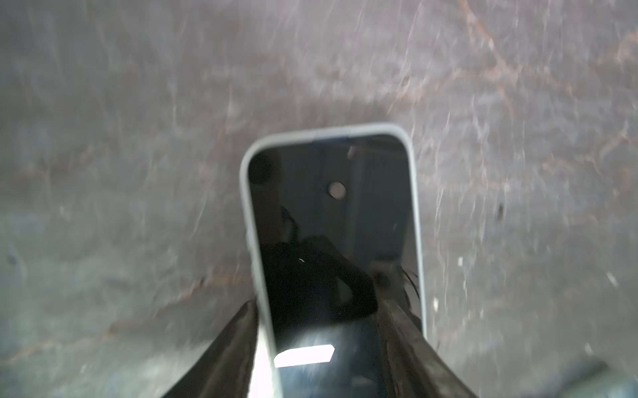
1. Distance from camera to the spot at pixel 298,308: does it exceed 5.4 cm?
Yes.
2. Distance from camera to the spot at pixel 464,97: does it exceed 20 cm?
No.
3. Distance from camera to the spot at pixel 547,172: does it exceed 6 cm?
Yes.
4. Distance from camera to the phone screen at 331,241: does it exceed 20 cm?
No.
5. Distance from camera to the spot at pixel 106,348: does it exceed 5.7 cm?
Yes.
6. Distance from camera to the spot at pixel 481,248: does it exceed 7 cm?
Yes.
